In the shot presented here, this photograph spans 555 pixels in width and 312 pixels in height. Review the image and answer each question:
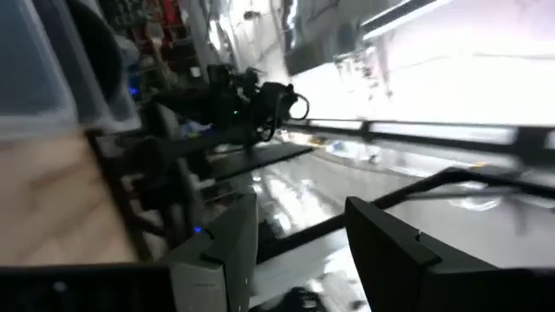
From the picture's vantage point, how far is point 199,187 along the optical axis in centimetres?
117.4

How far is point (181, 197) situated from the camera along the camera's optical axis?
1.077 meters

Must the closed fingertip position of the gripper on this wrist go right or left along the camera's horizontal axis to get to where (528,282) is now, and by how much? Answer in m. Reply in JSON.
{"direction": "right", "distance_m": 0.025}

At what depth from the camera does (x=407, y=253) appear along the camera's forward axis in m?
0.067

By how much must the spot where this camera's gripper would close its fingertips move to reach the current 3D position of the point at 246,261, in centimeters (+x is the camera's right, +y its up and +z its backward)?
(-2.0, -1.0, 3.0)

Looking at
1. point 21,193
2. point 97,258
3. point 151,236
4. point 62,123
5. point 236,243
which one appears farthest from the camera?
point 151,236

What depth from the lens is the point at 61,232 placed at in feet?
1.436

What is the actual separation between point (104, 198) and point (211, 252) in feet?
2.304

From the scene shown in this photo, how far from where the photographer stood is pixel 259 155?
4.128ft

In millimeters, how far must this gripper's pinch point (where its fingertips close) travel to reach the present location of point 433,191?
1079

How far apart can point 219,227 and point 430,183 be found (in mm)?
1131

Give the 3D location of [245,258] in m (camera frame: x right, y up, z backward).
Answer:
(-0.010, -0.028, -0.080)

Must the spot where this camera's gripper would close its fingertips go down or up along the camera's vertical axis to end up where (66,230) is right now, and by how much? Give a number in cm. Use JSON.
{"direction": "down", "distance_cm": 9.8}

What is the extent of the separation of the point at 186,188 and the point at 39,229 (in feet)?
2.240

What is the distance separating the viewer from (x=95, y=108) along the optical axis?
34.3 cm

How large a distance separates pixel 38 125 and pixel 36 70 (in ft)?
0.294

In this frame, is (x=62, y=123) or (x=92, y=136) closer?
(x=62, y=123)

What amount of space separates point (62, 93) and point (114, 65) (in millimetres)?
170

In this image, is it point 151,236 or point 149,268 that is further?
point 151,236

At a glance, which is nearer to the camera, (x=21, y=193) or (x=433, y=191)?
(x=21, y=193)

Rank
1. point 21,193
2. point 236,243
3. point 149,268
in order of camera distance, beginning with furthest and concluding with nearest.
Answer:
point 21,193 → point 236,243 → point 149,268

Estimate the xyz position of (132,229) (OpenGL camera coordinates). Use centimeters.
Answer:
(-38.3, -18.4, -72.4)

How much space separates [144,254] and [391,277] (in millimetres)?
807

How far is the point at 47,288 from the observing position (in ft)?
0.115

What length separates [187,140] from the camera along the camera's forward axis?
743 millimetres

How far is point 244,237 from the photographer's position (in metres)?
0.075

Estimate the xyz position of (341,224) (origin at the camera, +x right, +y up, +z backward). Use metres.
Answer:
(0.192, -0.206, -0.882)
